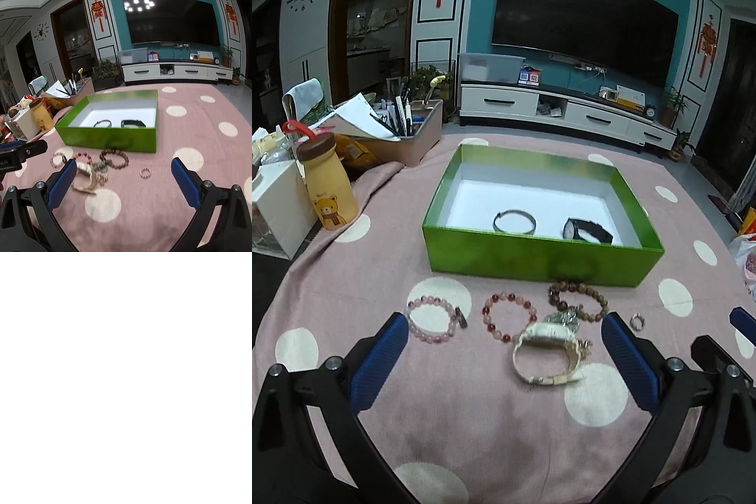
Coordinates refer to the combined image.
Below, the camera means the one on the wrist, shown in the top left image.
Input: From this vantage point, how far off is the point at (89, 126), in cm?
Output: About 40.0 cm
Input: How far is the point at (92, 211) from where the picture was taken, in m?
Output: About 0.173 m
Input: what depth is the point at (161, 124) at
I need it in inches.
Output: About 13.4 in
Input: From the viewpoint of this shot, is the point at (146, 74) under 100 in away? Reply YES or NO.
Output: YES
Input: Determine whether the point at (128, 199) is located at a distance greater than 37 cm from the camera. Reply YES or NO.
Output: NO
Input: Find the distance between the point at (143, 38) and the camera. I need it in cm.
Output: About 161.2 cm
